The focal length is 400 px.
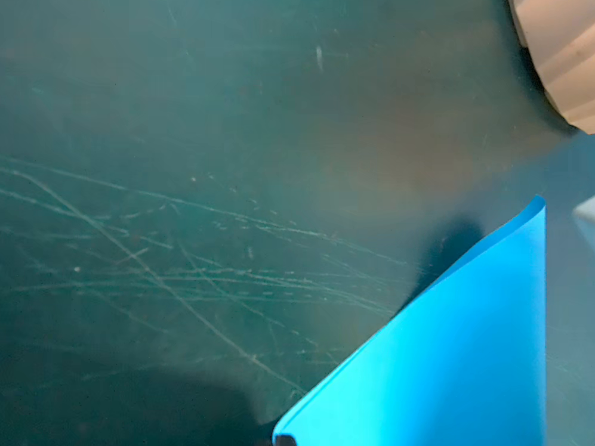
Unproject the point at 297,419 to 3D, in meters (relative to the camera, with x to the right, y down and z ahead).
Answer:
(0.000, 0.048, 0.107)

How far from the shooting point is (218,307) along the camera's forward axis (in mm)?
98

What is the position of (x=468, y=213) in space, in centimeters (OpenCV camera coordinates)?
(7.2, -0.4, 17.4)

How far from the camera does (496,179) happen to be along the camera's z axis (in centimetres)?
19.3

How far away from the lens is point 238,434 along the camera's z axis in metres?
0.097

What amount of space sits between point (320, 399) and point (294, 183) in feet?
0.185

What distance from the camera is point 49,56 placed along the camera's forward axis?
8.1cm

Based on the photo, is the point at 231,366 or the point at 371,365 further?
the point at 371,365

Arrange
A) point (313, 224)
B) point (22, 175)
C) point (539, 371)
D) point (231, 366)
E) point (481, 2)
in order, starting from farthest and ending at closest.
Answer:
point (481, 2) > point (539, 371) > point (313, 224) > point (231, 366) > point (22, 175)

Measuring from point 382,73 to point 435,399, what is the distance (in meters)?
0.109

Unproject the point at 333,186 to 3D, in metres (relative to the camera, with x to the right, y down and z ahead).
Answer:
(0.011, -0.011, 0.127)

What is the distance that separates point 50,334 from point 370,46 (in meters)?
0.134

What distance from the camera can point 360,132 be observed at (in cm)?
13.9

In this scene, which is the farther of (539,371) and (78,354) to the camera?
(539,371)

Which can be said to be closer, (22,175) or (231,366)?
(22,175)

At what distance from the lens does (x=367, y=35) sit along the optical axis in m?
0.149

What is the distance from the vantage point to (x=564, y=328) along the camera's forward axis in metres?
0.215

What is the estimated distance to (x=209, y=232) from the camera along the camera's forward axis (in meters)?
0.099

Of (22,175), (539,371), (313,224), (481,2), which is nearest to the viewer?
(22,175)

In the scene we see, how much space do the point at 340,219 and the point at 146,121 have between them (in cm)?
6.4

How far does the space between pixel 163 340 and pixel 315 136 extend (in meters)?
0.071

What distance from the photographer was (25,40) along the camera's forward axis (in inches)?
3.10

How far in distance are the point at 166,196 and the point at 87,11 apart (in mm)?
43
